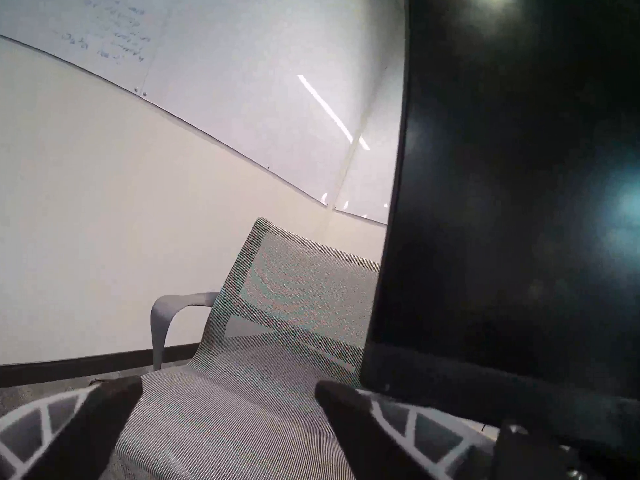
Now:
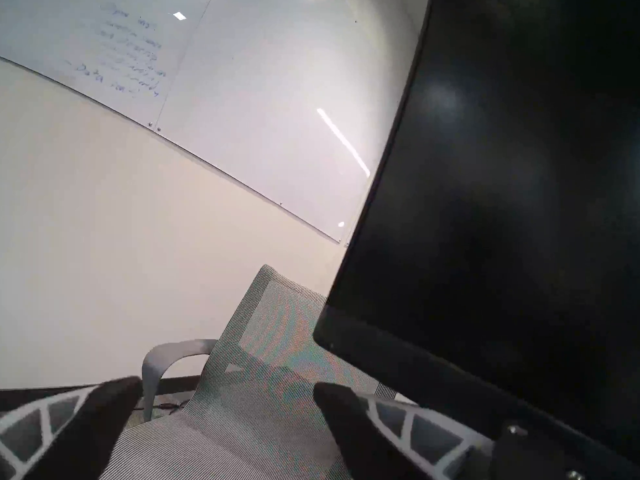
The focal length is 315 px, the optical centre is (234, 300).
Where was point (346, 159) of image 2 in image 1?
[328, 124]
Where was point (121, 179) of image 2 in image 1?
[111, 145]
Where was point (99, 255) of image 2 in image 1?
[93, 224]
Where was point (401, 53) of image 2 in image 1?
[379, 17]
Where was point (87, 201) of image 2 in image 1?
[78, 169]
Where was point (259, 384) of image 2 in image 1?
[262, 332]
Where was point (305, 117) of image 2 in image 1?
[287, 80]
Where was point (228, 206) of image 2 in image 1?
[216, 171]
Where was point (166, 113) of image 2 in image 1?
[152, 78]
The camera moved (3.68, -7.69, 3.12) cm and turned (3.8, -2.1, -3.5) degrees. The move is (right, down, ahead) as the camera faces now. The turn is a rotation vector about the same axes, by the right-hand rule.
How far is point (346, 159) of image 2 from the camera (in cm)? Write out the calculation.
Same point in image 1: (328, 124)
Lens distortion: too large to triangulate
Depth ≈ 203.9 cm
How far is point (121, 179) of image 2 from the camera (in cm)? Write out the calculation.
Same point in image 1: (111, 145)
Lens distortion: too large to triangulate
Depth ≈ 115.8 cm
